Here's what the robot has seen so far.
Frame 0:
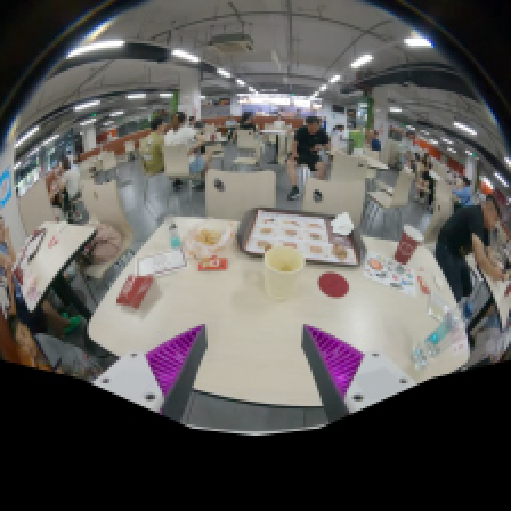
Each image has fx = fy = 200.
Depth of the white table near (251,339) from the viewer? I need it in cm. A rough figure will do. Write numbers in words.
Forty centimetres.
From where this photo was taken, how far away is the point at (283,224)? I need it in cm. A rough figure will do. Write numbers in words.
Seventy-three centimetres.
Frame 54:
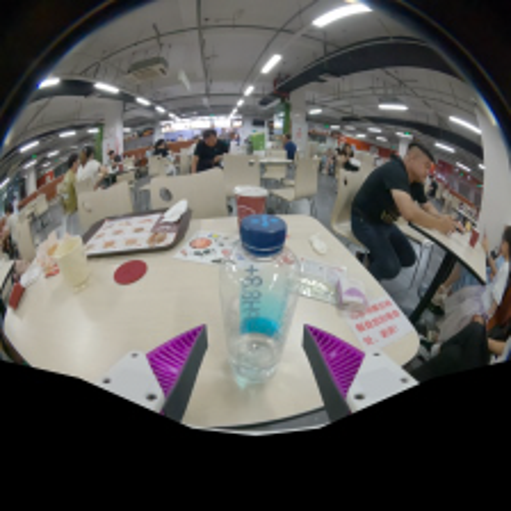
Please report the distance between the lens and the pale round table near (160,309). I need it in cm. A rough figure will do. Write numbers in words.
Thirty-two centimetres.
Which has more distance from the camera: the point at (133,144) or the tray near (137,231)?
The point at (133,144).
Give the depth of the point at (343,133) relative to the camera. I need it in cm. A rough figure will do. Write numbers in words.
Six hundred sixty-five centimetres.
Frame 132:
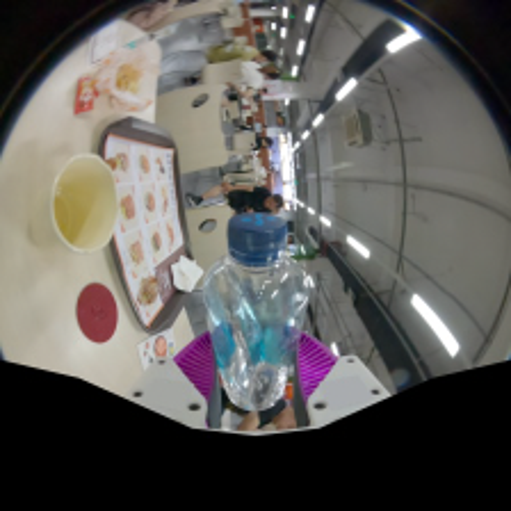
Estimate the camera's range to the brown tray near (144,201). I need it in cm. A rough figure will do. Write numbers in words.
Thirty-five centimetres.
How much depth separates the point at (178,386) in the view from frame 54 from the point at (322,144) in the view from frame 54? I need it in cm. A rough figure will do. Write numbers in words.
Five hundred ninety-eight centimetres.
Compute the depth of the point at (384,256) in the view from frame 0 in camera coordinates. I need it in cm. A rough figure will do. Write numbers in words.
Sixty-one centimetres.
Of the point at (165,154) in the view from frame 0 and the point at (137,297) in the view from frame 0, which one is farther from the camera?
The point at (165,154) in the view from frame 0.
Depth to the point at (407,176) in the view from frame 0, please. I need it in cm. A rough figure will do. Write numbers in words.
One hundred forty-eight centimetres.
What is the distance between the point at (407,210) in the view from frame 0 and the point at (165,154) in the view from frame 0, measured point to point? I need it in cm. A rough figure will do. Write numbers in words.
Four hundred nine centimetres.
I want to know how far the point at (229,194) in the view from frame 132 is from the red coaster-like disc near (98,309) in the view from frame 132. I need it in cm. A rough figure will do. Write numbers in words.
Two hundred fifty-five centimetres.
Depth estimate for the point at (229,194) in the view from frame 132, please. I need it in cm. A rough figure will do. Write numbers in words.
Two hundred sixty centimetres.
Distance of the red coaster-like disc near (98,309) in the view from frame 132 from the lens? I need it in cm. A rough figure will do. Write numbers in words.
Twenty-two centimetres.
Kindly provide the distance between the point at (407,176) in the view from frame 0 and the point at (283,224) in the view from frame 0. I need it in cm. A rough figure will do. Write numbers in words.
One hundred seventy-seven centimetres.
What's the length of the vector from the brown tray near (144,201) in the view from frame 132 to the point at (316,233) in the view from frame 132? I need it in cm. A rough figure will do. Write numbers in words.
Seven hundred ninety-nine centimetres.
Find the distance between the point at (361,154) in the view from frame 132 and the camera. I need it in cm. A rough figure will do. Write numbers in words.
Three hundred eighty-nine centimetres.
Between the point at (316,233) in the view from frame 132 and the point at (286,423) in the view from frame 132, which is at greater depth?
The point at (316,233) in the view from frame 132.
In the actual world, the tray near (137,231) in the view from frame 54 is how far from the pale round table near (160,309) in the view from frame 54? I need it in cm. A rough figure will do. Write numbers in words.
Thirty-five centimetres.
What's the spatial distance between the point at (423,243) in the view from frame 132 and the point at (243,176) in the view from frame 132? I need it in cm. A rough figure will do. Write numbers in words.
Three hundred fifteen centimetres.
